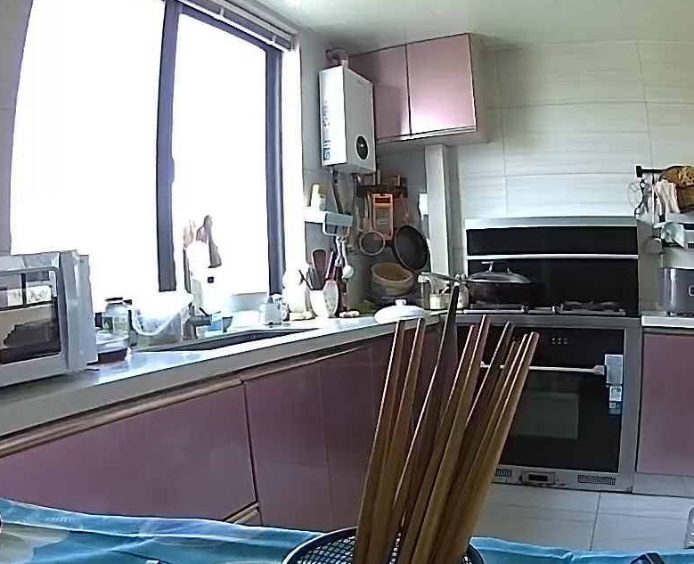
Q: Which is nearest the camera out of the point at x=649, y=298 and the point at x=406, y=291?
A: The point at x=649, y=298 is nearer the lens.
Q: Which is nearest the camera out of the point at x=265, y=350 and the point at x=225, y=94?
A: The point at x=265, y=350 is nearer the lens.
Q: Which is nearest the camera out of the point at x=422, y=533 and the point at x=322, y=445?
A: The point at x=422, y=533 is nearer the lens.
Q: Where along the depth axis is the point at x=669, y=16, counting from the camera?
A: Around 2.18 metres.
